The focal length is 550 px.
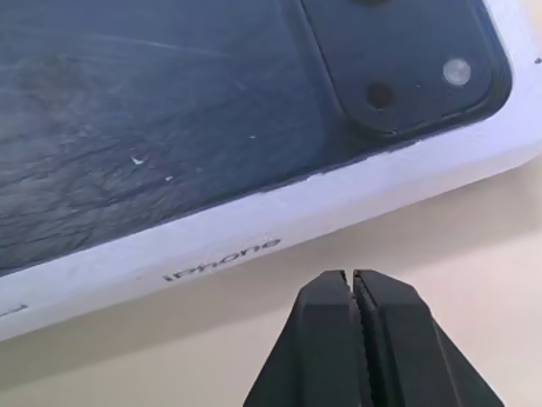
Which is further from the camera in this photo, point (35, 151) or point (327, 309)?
point (35, 151)

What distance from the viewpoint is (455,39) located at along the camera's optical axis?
0.129 meters

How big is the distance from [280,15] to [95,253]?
0.224 feet

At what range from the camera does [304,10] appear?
0.427ft

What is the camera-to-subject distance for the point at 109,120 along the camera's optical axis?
4.95 inches

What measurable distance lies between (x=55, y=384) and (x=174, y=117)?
70mm

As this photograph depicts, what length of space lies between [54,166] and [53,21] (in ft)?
0.112

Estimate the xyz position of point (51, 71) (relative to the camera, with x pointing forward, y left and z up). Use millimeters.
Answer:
(128, 49, 30)

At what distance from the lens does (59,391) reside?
0.131 m

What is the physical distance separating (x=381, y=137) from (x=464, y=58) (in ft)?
0.093

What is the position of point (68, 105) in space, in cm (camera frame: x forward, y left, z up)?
(12.7, 4.5, 2.2)

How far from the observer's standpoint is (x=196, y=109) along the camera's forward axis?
0.126 metres

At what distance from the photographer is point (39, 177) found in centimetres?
12.3

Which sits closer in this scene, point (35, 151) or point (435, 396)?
point (435, 396)

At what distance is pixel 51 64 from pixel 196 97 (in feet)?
0.111

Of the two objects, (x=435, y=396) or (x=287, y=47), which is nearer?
(x=435, y=396)

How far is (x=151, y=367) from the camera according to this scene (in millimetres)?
132

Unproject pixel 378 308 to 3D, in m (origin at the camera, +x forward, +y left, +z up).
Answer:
(0.075, -0.015, -0.015)

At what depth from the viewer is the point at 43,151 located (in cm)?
12.4

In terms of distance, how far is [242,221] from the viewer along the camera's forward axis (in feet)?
0.391

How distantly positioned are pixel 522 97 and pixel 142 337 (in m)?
0.107
